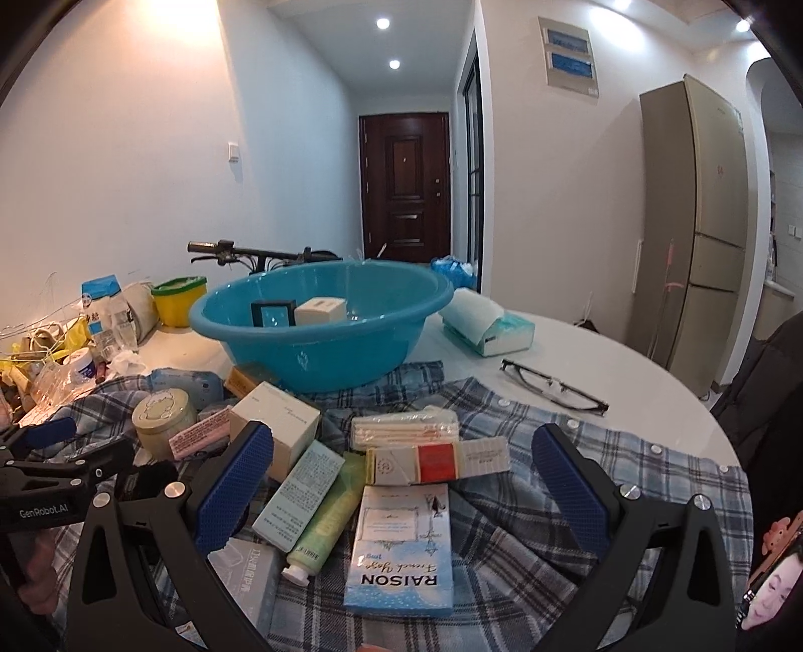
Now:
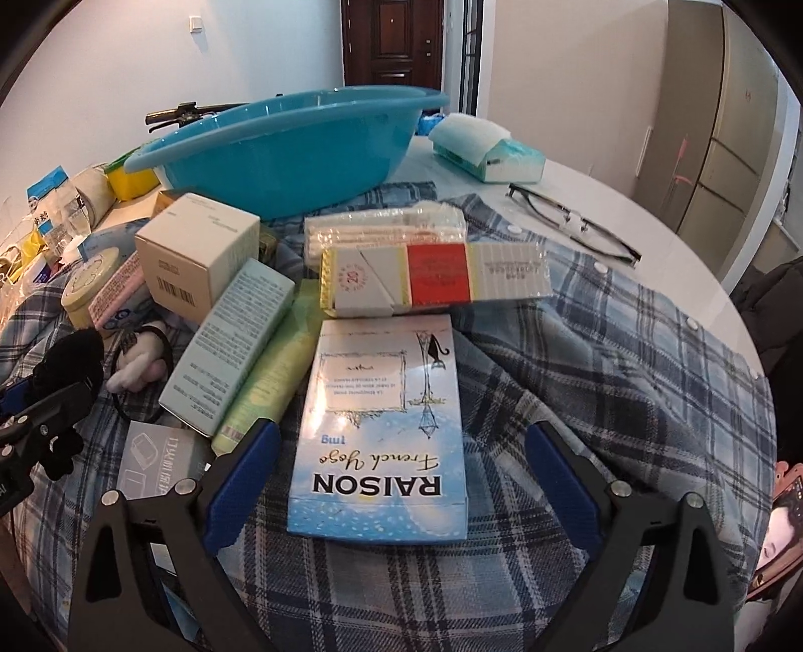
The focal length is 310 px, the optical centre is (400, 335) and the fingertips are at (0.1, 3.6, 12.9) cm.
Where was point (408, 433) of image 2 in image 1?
[418, 553]
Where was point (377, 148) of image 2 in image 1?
[399, 335]
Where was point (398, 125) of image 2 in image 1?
[416, 320]
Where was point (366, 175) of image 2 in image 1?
[389, 359]
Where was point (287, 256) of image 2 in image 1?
[331, 429]
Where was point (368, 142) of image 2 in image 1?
[392, 335]
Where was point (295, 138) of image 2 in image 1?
[337, 340]
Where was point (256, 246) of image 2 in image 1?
[316, 430]
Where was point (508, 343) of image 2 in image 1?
[489, 497]
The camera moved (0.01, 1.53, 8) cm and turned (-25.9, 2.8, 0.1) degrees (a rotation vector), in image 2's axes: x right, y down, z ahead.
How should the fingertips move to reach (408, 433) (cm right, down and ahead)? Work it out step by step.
Same point in image 1: (418, 553)
Lens distortion: too large to triangulate
Estimated depth ≈ 9.5 cm
Right of the camera = (x - centre x) * depth / focal length = (408 - 400) * 9.5 / 310 = 0.2 cm
Down from the camera = (y - centre y) * depth / focal length = (433 - 335) * 9.5 / 310 = 3.0 cm
Offset = (right, down, depth) - fingertips = (0.2, 3.0, 9.5) - (0.1, 3.6, 12.9) = (0.1, -0.6, -3.4) cm
If I closed now, would that point be between the fingertips? maybe
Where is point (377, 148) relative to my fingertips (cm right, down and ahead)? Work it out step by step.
Same point in image 1: (399, 335)
Lens distortion: too large to triangulate
Estimated depth ≈ 21.5 cm
Right of the camera ≈ -1.8 cm
Down from the camera ≈ -15.0 cm
Offset = (right, down, depth) - fingertips = (-1.8, -15.0, 21.5) - (0.1, 3.6, 12.9) = (-1.9, -18.6, 8.6) cm
If I closed now, would that point be between the fingertips? no
